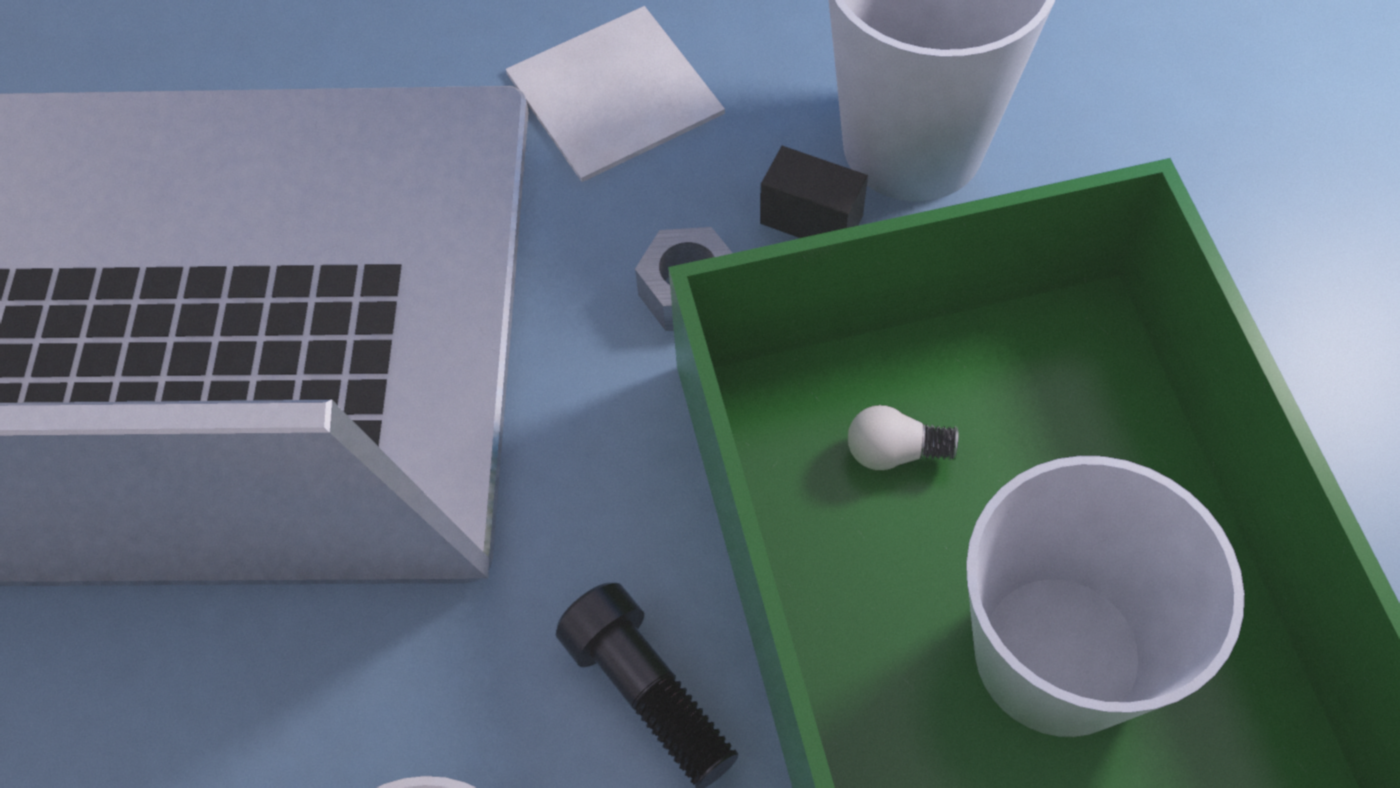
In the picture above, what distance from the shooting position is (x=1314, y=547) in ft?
1.633

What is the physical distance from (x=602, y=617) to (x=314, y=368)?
171mm

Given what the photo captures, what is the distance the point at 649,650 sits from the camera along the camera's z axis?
1.695ft

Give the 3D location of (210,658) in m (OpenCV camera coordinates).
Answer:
(-0.187, 0.101, 0.543)

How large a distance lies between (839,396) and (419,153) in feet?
0.727

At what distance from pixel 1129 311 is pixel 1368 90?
0.176 metres

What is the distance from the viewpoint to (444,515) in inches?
18.36

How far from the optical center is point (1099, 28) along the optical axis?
26.93 inches

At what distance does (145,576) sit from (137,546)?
0.067 m

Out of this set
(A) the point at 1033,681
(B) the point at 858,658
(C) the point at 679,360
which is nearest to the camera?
(A) the point at 1033,681

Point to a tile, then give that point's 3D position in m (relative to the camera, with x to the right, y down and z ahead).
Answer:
(614, 93), at (-0.040, -0.141, 0.668)

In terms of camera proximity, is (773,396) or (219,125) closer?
(773,396)

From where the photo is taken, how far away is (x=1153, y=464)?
568 millimetres

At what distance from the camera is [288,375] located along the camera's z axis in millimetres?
589

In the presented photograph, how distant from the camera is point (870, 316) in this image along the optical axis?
590mm

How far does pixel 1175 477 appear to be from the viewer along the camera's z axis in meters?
0.565

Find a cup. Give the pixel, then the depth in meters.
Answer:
(1098, 594), 0.538 meters

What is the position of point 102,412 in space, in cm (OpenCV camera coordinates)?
(-14.2, 0.4, 33.7)

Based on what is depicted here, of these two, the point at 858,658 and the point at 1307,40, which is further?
the point at 1307,40
